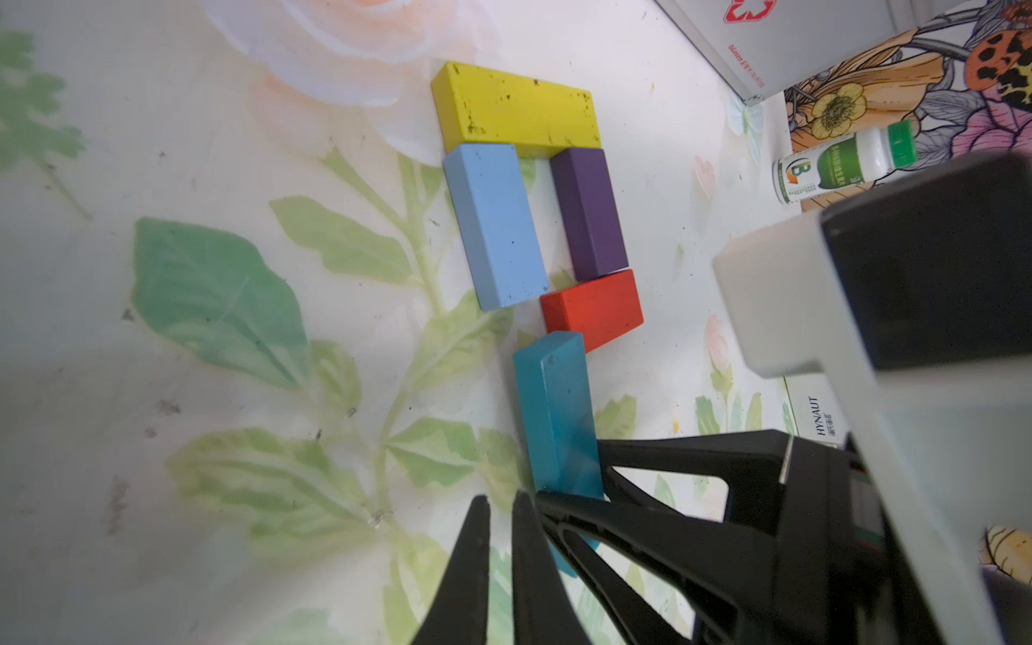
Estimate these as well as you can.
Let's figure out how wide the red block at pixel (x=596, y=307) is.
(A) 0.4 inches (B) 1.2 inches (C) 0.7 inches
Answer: B
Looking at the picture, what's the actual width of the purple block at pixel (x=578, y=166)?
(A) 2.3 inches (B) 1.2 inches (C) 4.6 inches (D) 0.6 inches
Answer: B
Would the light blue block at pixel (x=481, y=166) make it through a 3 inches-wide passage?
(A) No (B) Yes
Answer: B
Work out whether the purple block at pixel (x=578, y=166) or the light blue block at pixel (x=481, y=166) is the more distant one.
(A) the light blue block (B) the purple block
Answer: B
